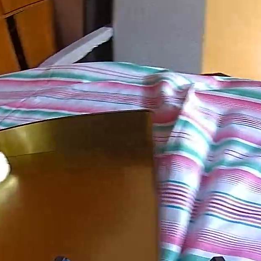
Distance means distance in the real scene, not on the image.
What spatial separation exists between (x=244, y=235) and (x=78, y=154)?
23.4 centimetres

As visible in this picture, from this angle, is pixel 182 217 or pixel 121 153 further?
pixel 121 153

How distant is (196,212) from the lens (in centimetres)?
24.6

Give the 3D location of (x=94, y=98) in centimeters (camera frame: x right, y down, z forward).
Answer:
(-6.7, -6.2, 47.5)

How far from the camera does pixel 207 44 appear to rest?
2.924 ft

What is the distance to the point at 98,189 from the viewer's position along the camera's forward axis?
291 millimetres

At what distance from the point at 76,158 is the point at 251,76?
2.559 ft

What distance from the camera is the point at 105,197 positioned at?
281 millimetres

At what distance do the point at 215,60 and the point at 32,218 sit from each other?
0.85 meters

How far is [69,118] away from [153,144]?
0.12 meters

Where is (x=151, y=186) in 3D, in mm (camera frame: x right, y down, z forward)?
(24, 64, 284)

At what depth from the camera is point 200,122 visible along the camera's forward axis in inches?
14.32

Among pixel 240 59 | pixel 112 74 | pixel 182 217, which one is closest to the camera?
pixel 182 217

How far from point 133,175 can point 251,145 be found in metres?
0.17

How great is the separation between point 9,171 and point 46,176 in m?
0.07

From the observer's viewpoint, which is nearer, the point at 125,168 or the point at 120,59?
the point at 125,168

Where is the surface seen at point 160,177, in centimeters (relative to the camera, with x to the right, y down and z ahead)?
(3.4, 5.3, 28.6)

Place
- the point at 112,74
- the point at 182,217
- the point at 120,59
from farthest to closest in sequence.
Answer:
the point at 120,59, the point at 112,74, the point at 182,217

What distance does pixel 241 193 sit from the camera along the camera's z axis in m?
0.26

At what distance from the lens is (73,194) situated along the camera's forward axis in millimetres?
290

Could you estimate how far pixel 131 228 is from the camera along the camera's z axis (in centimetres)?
24.3

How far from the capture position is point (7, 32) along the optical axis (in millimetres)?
1084

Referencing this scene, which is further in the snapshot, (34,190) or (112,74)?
(112,74)
